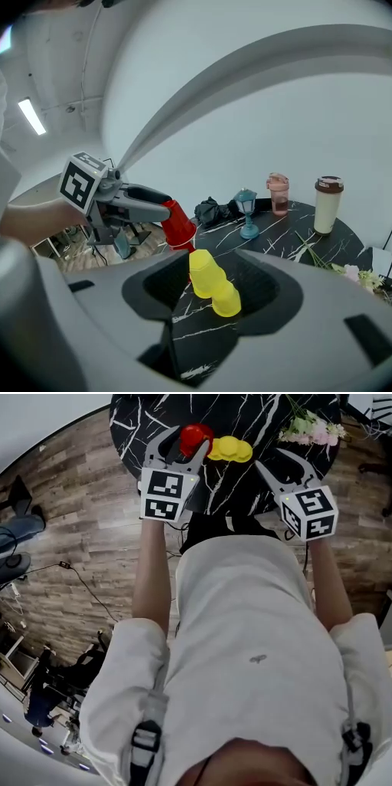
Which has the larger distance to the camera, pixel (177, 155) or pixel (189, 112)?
pixel (177, 155)
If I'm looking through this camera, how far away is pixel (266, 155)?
approx. 20.8 inches
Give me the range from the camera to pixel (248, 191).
approx. 14.0 inches
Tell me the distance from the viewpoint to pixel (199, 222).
approx. 23.9 inches
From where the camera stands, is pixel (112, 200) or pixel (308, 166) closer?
pixel (112, 200)
